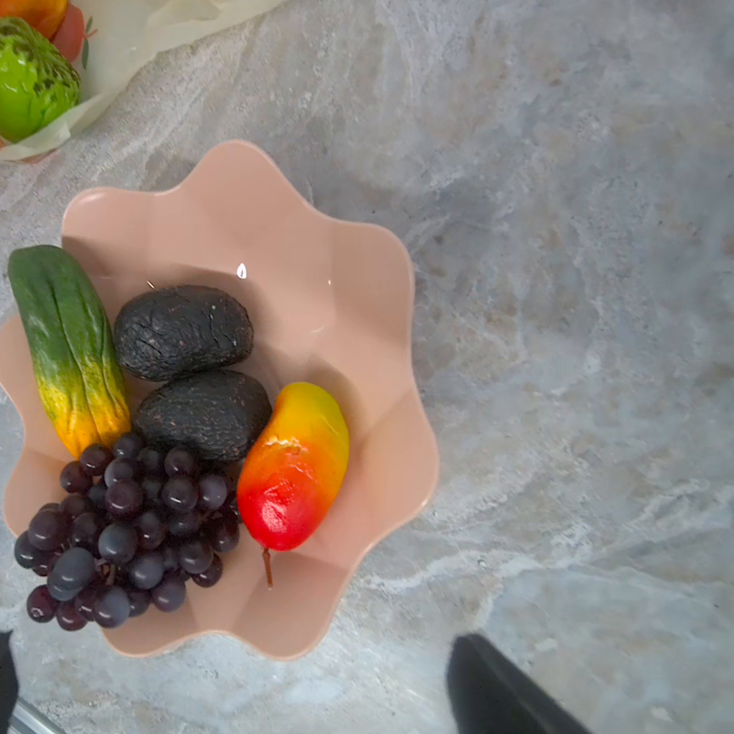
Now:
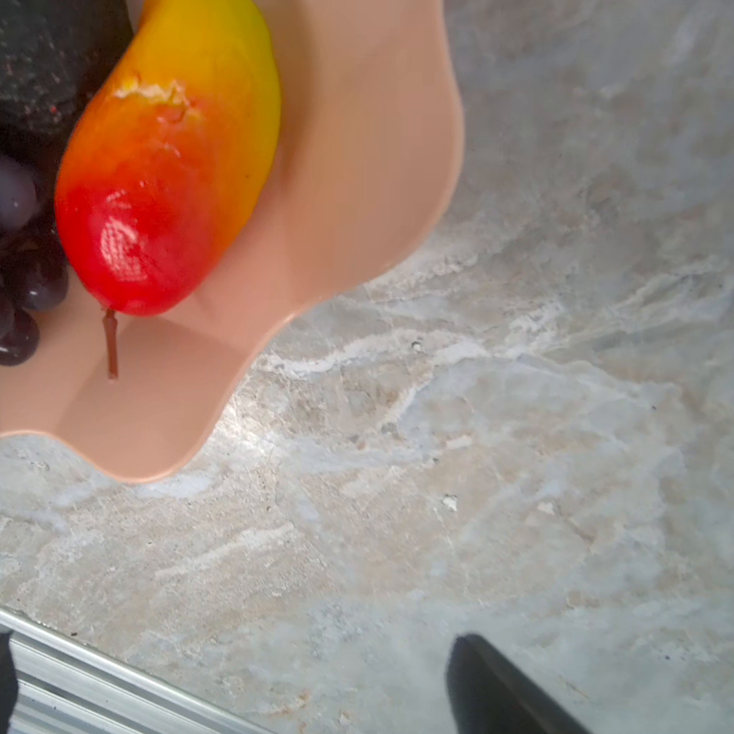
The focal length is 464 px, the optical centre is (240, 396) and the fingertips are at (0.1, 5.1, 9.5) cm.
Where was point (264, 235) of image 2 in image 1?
[349, 501]
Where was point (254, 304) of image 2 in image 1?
[348, 539]
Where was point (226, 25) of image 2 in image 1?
[315, 409]
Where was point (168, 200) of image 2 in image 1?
[294, 489]
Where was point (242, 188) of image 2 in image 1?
[331, 480]
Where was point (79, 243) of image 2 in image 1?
[250, 514]
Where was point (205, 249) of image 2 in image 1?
[315, 512]
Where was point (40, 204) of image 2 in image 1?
[227, 495]
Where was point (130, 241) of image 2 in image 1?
[277, 511]
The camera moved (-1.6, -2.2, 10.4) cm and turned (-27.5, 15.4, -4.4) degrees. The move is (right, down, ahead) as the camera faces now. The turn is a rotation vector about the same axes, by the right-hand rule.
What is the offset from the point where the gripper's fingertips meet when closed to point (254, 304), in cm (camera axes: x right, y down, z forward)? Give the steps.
Same point in image 1: (348, 539)
Lens distortion: small
Corrected for the turn = (348, 539) rotated by (27.5, -15.4, 4.4) degrees = (216, 312)
Parallax in x = 216 - 254 = -38 px
Pixels from centre = 216 - 240 = -24 px
Depth = (focal length * move right - pixels from centre * move ahead) / parallax = (464 * (-1.6) - (-24) * 10.4) / (-38) = (-742.4 - (-249.6)) / (-38) = -492.8 / (-38) = 13.0 cm
Right of the camera: about 0.4 cm
Down from the camera: about -2.4 cm
Offset = (right, down, depth) - fingertips = (0.4, -2.4, 13.0) - (0.1, 5.1, 9.5) = (0.3, -7.5, 3.5) cm
Would closing now pinch that exact spot? no
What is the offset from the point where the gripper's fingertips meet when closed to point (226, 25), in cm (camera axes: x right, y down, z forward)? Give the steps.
Same point in image 1: (315, 409)
Lens distortion: small, but non-square pixels can throw off triangulation
Depth by eye: about 10.7 cm
Right of the camera: about -0.3 cm
Down from the camera: about -8.0 cm
Offset = (right, down, depth) - fingertips = (-0.3, -8.0, 10.7) - (0.1, 5.1, 9.5) = (-0.4, -13.1, 1.2) cm
Would closing now pinch that exact spot? no
